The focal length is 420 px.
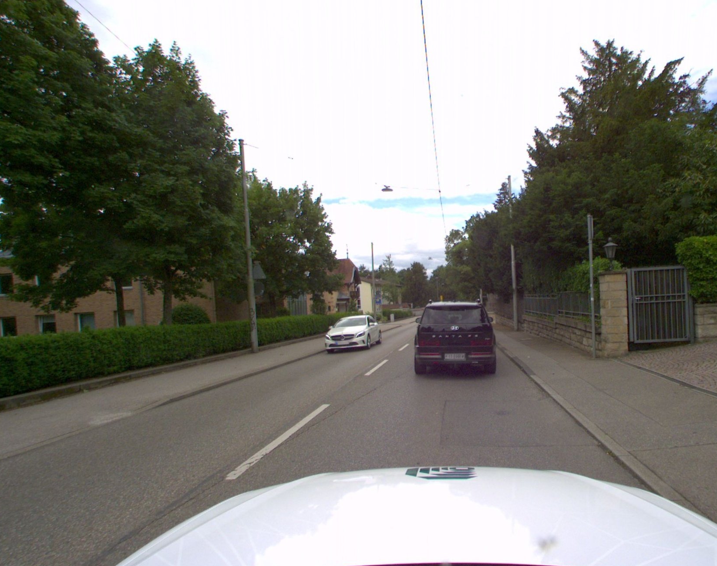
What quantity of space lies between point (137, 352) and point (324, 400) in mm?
8152

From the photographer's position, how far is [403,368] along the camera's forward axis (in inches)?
429

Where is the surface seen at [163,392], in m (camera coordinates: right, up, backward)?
(-4.06, -2.36, -9.87)

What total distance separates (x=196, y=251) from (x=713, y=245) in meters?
17.6

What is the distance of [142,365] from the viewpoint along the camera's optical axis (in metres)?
13.5

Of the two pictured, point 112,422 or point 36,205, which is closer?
point 112,422

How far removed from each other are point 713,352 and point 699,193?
4.84m

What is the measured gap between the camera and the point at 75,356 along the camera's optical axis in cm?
1124

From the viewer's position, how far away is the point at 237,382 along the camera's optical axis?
11.0 m

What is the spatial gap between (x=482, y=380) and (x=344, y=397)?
118 inches

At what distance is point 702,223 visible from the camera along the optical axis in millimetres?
9375

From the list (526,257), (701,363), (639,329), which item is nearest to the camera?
(701,363)

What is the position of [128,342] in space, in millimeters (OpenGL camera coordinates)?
(-6156, -1662, -12940)

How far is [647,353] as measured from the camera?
893 cm

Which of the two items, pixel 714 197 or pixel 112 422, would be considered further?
pixel 714 197

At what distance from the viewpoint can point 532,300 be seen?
61.9 ft

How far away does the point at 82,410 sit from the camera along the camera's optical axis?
8648mm

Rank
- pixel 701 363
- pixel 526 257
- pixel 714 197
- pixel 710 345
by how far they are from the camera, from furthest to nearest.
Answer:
1. pixel 526 257
2. pixel 714 197
3. pixel 710 345
4. pixel 701 363

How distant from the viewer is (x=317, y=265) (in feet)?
96.6

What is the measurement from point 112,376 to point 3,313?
2891 centimetres

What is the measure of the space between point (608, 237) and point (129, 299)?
101 ft

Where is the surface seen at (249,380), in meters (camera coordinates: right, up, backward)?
(-2.61, -2.44, -11.11)

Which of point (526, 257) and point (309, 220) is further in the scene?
point (309, 220)
